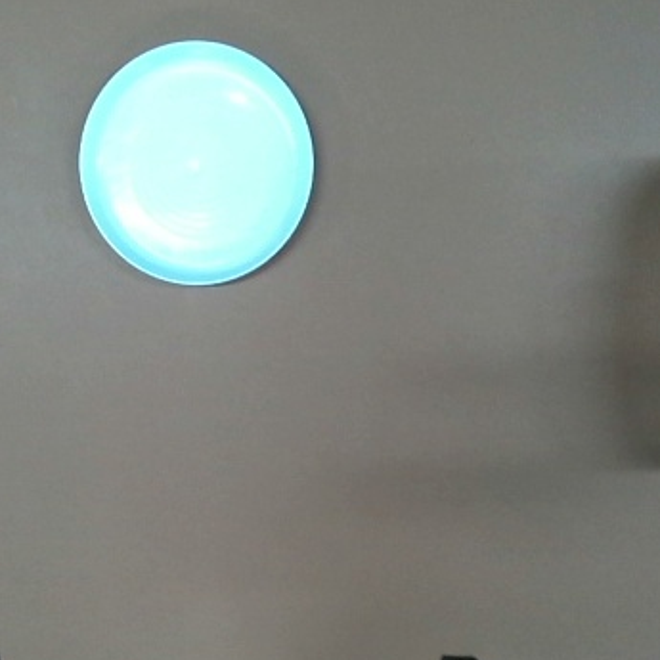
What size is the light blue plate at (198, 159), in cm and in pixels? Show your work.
Actual size ≈ 18.6 cm
Opposite edges: (196, 41), (196, 284)
Apparent size = 284 − 41 = 243 px
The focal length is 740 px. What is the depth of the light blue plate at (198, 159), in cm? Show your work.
Depth = focal length × actual size / apparent size = 740 × 18.6 / 243 = 56.6 cm
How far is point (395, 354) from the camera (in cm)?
62.3
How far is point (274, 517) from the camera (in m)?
0.65
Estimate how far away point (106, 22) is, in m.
0.58
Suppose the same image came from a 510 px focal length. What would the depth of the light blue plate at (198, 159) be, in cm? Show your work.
Depth = focal length × actual size / apparent size = 510 × 18.6 / 243 = 39.0 cm
